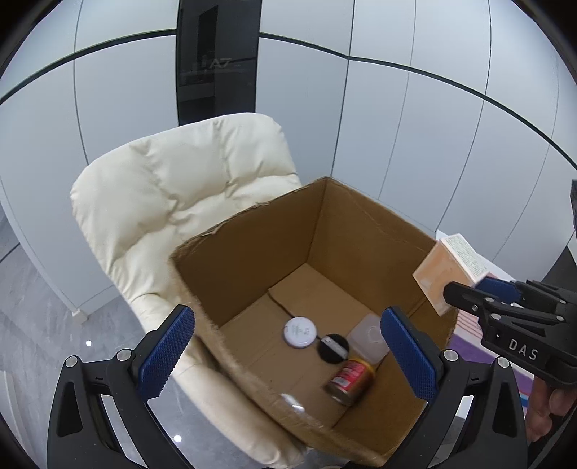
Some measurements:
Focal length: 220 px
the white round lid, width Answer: 0.06 m.
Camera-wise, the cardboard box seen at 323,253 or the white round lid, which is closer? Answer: The white round lid.
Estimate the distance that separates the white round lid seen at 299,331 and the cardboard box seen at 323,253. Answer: 0.17 m.
